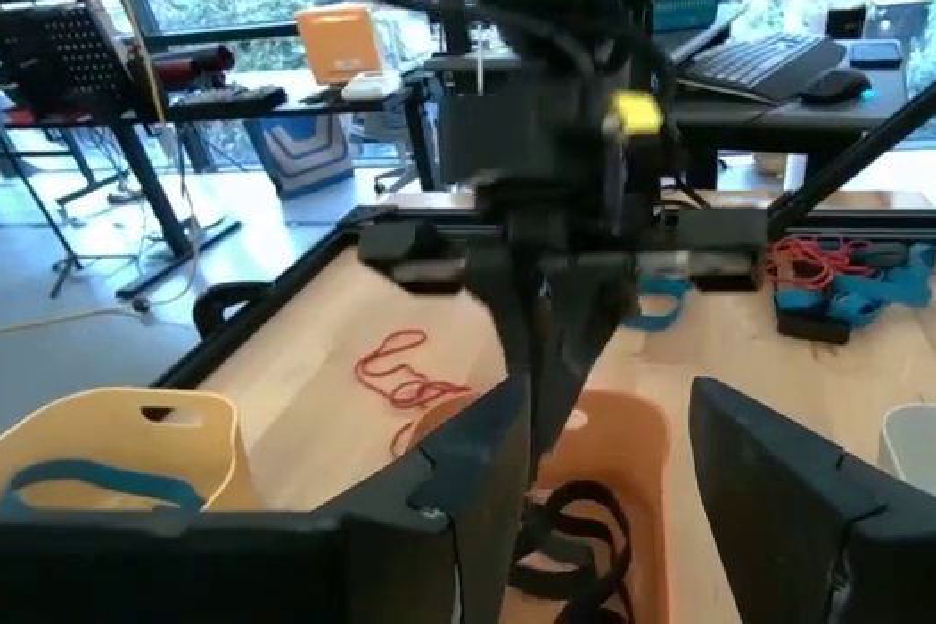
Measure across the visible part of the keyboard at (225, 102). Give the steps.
Actual size ~ 38.2 cm
Edge pixels: (175, 102), (284, 102)
Apparent size = 284 - 175 = 109 px
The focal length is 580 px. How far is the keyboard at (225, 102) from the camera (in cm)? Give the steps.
Distance from the camera = focal length * actual size / apparent size = 580 * 38.2 / 109 = 203.3 cm
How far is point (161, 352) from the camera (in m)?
2.13
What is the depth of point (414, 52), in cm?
217.0
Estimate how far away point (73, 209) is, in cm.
344.9
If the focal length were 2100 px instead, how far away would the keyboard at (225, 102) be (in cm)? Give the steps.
Distance from the camera = focal length * actual size / apparent size = 2100 * 38.2 / 109 = 736.0 cm
